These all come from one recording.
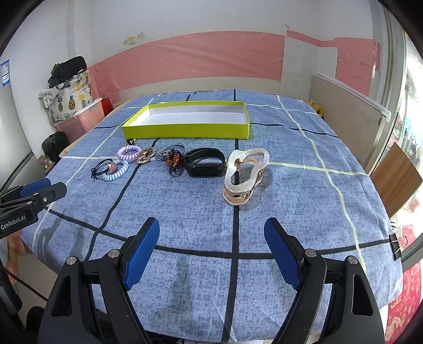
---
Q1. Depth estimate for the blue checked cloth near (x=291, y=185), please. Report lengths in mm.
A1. Approximately 218 millimetres.

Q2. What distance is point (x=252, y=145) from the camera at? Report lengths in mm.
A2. Approximately 297 millimetres.

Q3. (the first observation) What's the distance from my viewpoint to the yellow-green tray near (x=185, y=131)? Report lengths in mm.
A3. Approximately 310 millimetres.

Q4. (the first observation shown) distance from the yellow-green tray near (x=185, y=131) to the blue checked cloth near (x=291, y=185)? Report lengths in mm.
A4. Approximately 217 millimetres.

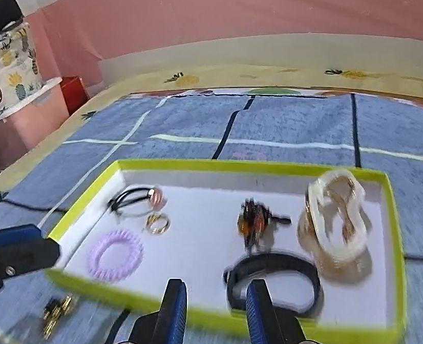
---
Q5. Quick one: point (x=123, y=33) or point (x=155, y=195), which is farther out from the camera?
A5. Point (x=123, y=33).

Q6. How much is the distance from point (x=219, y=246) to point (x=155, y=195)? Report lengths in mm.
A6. Approximately 87 millimetres.

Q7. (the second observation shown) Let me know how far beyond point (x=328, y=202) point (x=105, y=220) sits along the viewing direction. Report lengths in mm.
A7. Approximately 81 millimetres.

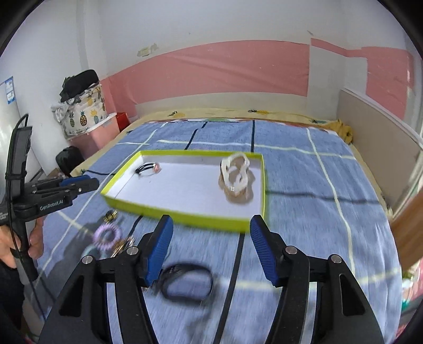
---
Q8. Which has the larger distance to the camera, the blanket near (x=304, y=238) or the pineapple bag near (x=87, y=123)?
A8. The pineapple bag.

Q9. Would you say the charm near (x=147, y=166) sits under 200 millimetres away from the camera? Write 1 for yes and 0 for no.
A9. 0

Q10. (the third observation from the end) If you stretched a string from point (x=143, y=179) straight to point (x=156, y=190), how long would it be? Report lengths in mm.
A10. Approximately 35 millimetres.

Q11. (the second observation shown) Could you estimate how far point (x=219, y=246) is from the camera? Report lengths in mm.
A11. Approximately 251 millimetres.

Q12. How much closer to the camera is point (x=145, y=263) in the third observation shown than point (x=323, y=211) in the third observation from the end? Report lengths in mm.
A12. 113 millimetres.

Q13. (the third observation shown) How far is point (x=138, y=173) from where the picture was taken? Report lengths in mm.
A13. Approximately 339 millimetres.

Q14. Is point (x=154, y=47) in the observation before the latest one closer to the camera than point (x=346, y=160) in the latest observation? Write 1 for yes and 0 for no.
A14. 0

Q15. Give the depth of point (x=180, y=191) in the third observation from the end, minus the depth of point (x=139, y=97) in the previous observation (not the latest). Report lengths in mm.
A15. -377 millimetres.

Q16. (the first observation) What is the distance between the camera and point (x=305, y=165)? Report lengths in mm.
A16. Approximately 251 millimetres.

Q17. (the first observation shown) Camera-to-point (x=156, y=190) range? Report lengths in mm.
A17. Approximately 218 millimetres.

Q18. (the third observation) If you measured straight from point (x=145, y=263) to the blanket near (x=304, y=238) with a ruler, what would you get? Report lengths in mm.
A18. Approximately 204 millimetres.

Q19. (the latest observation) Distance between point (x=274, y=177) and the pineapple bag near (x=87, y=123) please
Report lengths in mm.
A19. Approximately 1475 millimetres.

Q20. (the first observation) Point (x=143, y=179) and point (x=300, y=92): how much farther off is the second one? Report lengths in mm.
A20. Approximately 975 millimetres.

